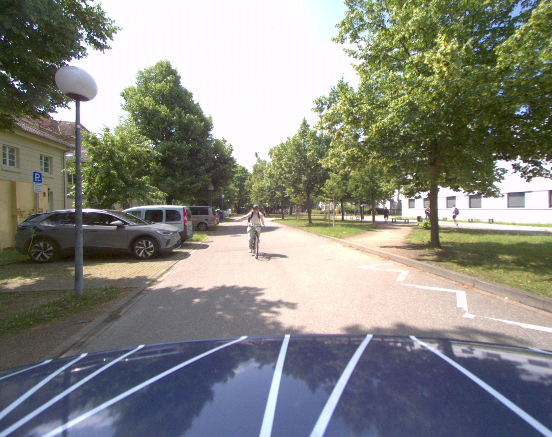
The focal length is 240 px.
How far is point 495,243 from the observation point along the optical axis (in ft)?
32.0

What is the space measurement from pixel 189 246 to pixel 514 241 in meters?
14.5

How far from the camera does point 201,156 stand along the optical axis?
66.1 feet

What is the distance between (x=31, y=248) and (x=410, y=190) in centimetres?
1629

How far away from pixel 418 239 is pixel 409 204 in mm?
28986

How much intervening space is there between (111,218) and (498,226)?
25.9m

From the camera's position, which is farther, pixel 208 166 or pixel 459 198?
pixel 459 198

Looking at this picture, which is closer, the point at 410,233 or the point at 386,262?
the point at 386,262

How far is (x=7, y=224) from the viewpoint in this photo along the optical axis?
372 inches

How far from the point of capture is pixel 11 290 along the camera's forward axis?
557 cm

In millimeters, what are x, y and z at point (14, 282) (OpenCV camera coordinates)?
(-6320, 1531, 6285)

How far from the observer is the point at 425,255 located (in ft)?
23.1

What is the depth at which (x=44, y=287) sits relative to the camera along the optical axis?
19.0ft

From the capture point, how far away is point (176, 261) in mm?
8510

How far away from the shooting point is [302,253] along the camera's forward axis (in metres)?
8.97

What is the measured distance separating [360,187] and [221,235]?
528 inches

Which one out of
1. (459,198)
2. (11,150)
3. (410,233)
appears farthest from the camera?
(459,198)

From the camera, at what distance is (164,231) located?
8.70 m

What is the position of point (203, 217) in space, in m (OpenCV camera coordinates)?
(-5.68, -0.06, 19.50)

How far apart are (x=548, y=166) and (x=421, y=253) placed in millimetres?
3896

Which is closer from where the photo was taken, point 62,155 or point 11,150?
point 11,150

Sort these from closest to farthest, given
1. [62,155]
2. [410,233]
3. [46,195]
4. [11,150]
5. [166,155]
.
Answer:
1. [46,195]
2. [410,233]
3. [166,155]
4. [11,150]
5. [62,155]

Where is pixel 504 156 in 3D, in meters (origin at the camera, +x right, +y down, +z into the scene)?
(6.44, -1.74, 6.48)
